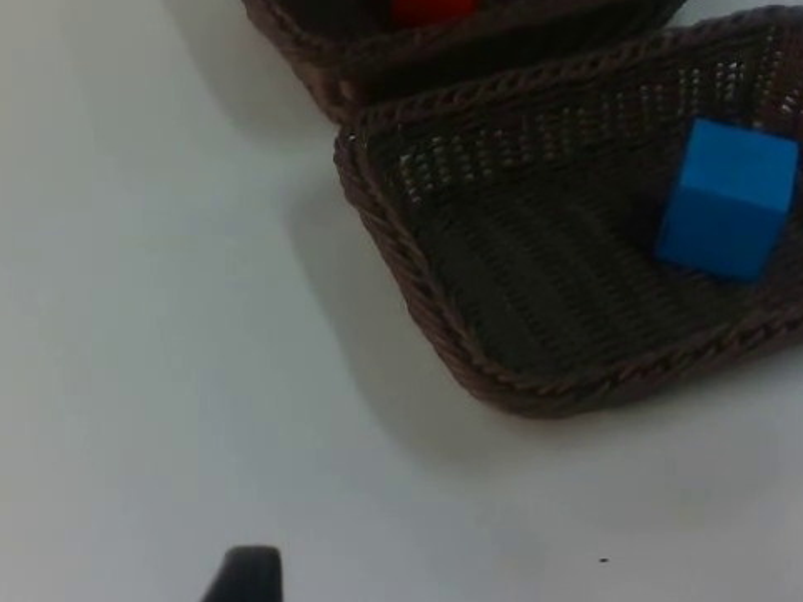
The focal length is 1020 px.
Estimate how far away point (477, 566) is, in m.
0.42
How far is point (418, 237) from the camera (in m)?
0.52
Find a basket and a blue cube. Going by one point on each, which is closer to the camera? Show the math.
Basket: at (510, 190), depth: about 54.1 cm
Blue cube: at (728, 205), depth: about 47.0 cm
Depths: 47.0 < 54.1
Closer: blue cube
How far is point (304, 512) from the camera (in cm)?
43.8
